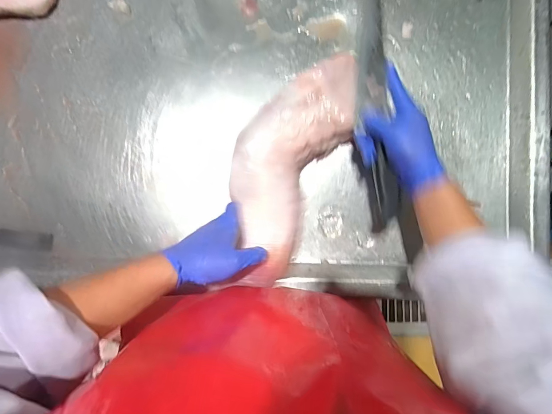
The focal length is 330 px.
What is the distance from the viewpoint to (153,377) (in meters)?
0.234

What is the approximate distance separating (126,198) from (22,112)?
24.8cm

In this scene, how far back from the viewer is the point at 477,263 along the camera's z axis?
1.091 ft

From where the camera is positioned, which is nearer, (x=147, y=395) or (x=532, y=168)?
(x=147, y=395)

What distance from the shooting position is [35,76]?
58.8 cm

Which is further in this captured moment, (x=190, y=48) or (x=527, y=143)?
(x=190, y=48)

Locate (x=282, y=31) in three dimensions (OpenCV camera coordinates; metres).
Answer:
(0.012, -0.297, 0.560)

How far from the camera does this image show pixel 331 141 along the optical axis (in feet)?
1.708

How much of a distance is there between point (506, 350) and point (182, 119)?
1.740 ft

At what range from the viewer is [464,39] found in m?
0.533

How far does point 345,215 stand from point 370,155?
0.129m

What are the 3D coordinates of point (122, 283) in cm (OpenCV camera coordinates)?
(-15.8, 7.9, 34.0)

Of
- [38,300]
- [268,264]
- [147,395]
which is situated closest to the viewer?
[147,395]

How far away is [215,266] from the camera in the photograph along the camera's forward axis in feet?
1.248

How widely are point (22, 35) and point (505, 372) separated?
33.28 inches

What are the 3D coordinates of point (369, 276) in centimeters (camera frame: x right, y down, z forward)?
(14.7, 10.9, 51.9)

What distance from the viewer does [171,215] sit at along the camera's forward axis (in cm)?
55.0

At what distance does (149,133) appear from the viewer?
0.562 metres

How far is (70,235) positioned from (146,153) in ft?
0.622

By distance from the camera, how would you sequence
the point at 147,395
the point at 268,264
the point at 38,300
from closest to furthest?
the point at 147,395, the point at 38,300, the point at 268,264

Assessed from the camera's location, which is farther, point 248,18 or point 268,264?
point 248,18

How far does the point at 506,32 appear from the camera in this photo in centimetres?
52.6

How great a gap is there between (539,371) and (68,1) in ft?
2.722
